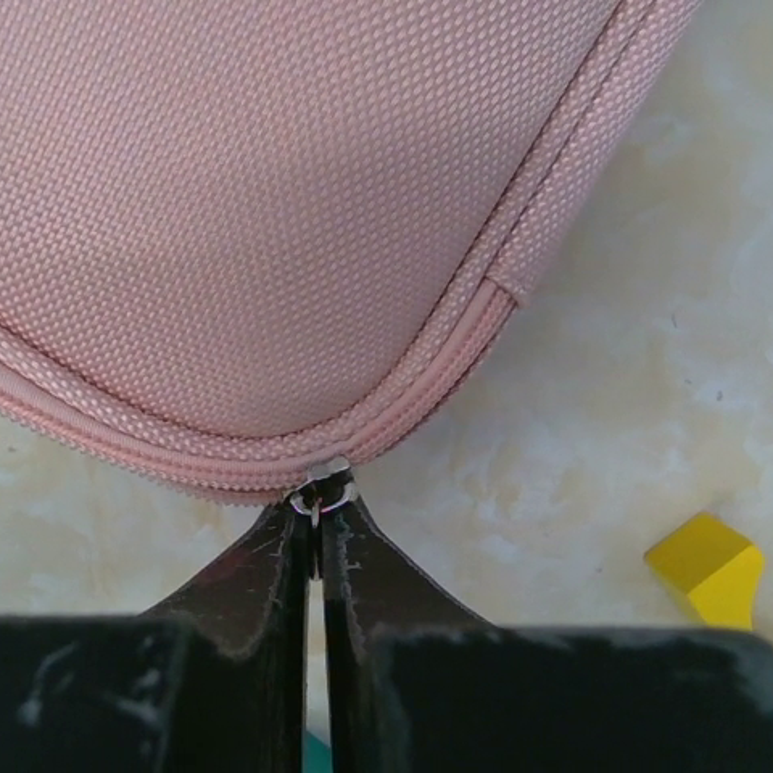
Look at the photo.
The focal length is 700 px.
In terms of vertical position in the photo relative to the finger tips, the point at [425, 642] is further down.
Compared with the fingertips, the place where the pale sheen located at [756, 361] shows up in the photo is higher.
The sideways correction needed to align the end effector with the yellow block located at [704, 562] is 11.3 centimeters to the right.
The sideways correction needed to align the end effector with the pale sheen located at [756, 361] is 13.3 centimeters to the right.
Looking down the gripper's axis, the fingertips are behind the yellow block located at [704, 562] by 1.3 centimeters.
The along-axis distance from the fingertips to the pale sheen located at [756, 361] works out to 6.4 centimeters.
